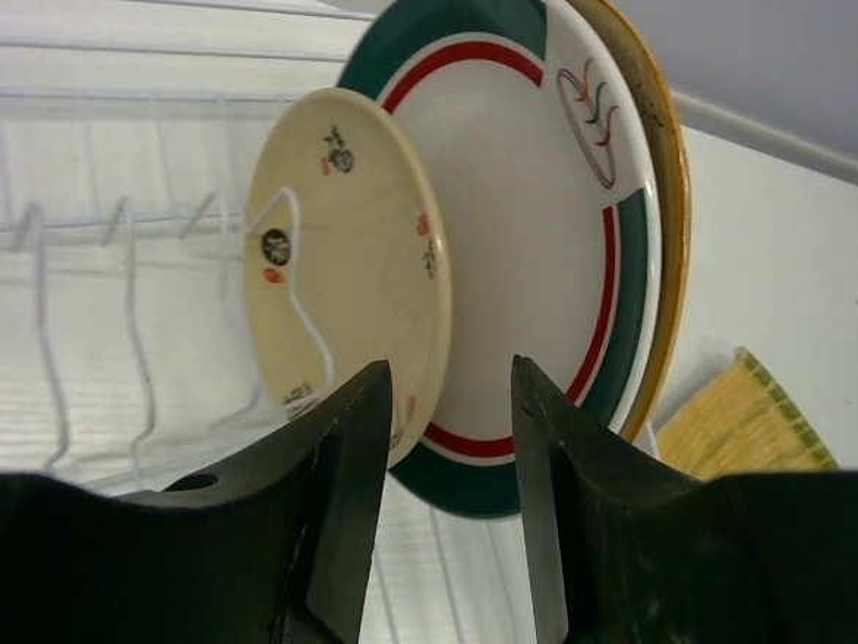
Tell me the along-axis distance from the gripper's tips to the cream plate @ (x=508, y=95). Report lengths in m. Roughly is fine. roughly 0.10 m
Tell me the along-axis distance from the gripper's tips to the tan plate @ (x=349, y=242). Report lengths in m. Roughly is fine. roughly 0.08 m
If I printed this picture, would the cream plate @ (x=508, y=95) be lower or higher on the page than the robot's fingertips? higher
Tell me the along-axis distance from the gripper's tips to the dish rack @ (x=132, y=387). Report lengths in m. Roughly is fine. roughly 0.06 m
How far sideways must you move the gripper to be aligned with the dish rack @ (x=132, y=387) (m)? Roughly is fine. 0.15 m left
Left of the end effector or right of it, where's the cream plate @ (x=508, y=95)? right
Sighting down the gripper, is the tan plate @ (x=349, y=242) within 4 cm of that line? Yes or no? no
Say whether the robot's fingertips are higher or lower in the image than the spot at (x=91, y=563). higher
